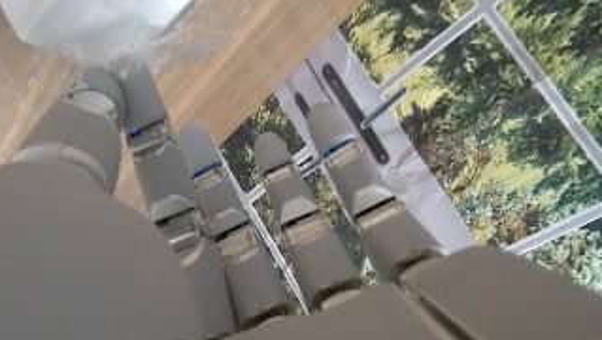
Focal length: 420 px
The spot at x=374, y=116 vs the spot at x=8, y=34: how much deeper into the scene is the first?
0.321 metres.
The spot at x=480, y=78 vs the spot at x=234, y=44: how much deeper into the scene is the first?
0.100 metres.
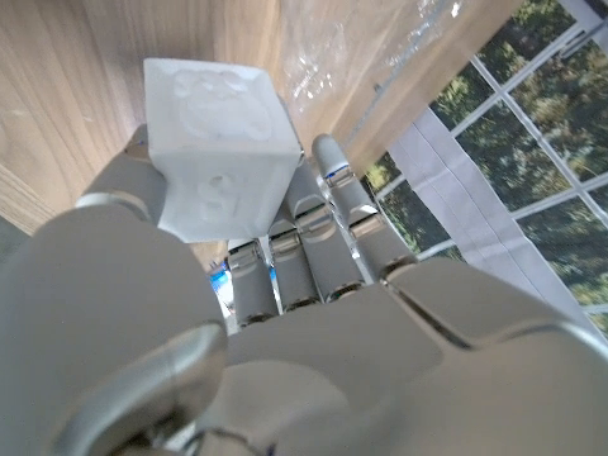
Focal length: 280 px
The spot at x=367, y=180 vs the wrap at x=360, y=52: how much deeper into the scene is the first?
0.606 metres.
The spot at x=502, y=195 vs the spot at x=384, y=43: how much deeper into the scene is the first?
0.308 metres.
